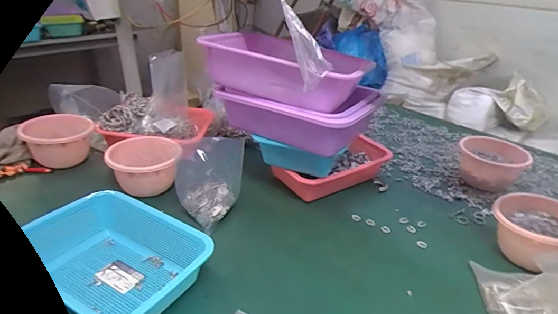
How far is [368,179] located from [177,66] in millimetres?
522

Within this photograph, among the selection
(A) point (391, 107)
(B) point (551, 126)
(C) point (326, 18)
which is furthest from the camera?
(C) point (326, 18)

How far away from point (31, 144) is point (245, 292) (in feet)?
1.851

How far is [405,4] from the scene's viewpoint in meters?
1.886

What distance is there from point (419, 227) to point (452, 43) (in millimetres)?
1480

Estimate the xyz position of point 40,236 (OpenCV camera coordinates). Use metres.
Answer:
(-0.358, 0.118, 0.552)

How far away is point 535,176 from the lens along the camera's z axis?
2.979ft

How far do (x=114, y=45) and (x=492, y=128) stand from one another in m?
1.753

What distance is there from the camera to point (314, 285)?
588 millimetres

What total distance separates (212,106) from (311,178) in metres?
0.438

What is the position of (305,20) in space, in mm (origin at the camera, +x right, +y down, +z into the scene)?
(148, -774, 2087)

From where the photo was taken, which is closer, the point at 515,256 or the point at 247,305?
the point at 247,305

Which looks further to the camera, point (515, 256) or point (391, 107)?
point (391, 107)

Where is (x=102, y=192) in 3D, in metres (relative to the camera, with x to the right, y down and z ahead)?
(-0.303, 0.061, 0.634)

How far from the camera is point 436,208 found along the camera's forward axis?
79.6cm

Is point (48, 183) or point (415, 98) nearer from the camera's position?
point (48, 183)

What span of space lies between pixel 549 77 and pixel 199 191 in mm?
1709

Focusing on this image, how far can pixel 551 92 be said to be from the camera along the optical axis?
1670 millimetres

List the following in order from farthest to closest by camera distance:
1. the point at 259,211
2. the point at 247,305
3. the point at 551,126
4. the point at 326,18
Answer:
the point at 326,18 → the point at 551,126 → the point at 259,211 → the point at 247,305

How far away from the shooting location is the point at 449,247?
67.9cm

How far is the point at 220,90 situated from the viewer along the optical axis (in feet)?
2.363

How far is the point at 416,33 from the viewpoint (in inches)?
71.20

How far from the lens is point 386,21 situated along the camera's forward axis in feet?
6.341
